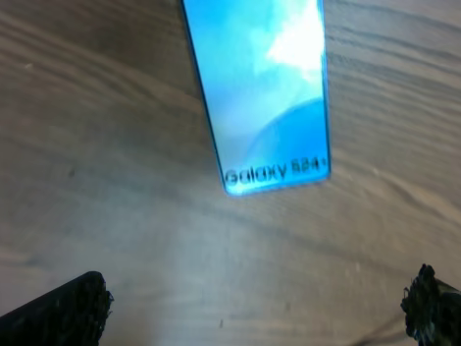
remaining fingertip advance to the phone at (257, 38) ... 0.123 metres
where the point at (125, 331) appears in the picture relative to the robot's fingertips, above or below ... below
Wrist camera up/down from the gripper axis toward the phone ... up
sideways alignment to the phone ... 0.003 metres to the left
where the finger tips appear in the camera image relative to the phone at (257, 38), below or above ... below
